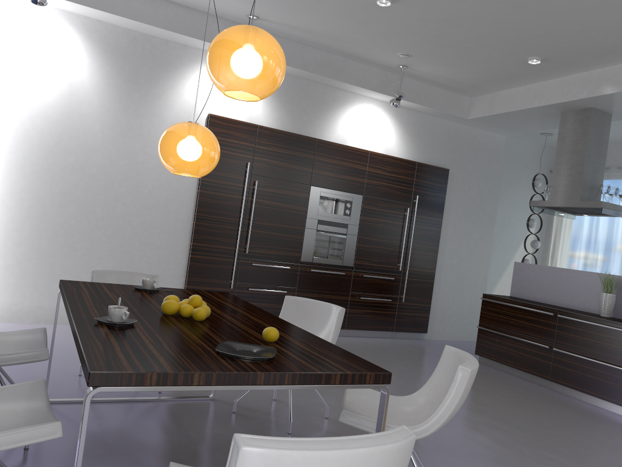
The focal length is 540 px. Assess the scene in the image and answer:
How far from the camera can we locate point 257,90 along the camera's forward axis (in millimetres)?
2351

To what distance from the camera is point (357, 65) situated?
6.72m

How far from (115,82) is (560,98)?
5.01 metres

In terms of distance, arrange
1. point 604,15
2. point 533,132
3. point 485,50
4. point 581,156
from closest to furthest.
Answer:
1. point 604,15
2. point 485,50
3. point 581,156
4. point 533,132

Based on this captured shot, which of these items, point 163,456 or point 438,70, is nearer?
point 163,456

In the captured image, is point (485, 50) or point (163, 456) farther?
point (485, 50)

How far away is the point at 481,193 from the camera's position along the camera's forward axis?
8.19 metres

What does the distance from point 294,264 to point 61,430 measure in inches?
195

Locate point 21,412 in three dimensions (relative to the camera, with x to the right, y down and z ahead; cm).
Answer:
(-109, 68, 204)

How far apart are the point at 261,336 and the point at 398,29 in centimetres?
415

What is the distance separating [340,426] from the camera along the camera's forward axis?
372 centimetres

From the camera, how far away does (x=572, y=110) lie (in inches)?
256

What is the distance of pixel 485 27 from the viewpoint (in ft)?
17.1

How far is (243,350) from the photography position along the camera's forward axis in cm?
215

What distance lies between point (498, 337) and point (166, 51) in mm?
5029

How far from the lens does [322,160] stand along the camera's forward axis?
22.5ft

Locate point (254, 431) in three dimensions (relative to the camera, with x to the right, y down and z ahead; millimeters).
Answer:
(-360, 1253, 3414)

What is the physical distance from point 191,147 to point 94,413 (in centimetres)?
177

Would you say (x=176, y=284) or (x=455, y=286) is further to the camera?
(x=455, y=286)

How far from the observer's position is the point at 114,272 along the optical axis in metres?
4.16

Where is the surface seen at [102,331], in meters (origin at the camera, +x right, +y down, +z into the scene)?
(-0.84, 0.39, 2.17)

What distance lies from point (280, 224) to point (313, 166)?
2.79 ft

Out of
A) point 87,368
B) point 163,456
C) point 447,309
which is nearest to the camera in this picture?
point 87,368
